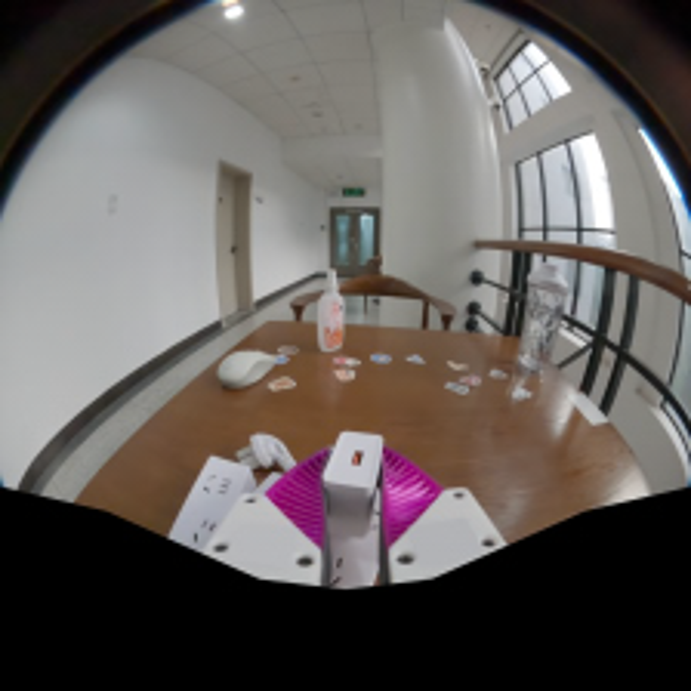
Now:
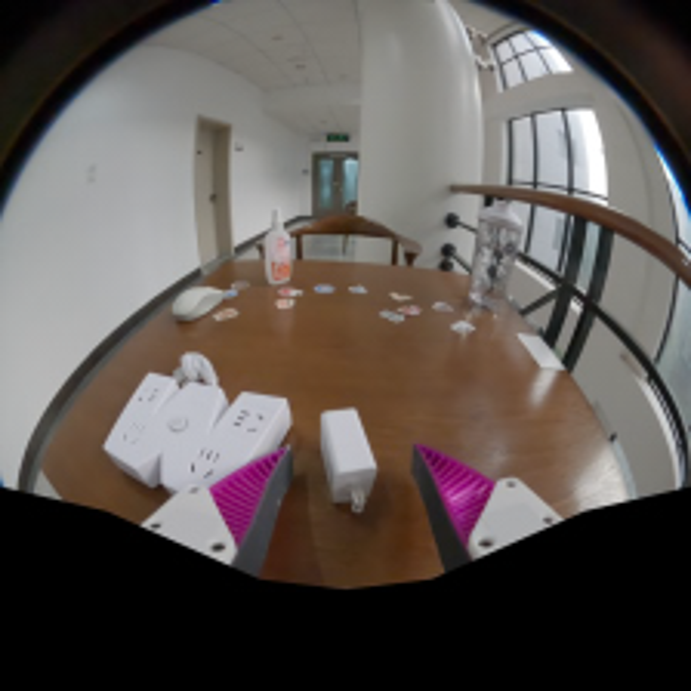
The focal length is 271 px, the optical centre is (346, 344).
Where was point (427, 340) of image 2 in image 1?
[495, 412]
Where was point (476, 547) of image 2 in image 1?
on the gripper
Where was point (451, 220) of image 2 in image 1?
[476, 277]
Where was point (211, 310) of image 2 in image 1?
[262, 377]
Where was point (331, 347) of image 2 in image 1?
[409, 425]
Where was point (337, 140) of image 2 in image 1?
[353, 195]
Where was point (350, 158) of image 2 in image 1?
[365, 214]
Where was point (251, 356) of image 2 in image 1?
[325, 436]
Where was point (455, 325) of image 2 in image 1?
[514, 393]
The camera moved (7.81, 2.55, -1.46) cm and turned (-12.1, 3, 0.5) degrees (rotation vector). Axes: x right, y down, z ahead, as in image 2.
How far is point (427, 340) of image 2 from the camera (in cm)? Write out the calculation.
Same point in image 1: (495, 412)
Lens distortion: too large to triangulate
Depth ≈ 36.0 cm
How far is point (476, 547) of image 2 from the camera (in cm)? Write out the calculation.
Same point in image 1: it moves with the camera, so can't triangulate
Depth ≈ 5.7 cm
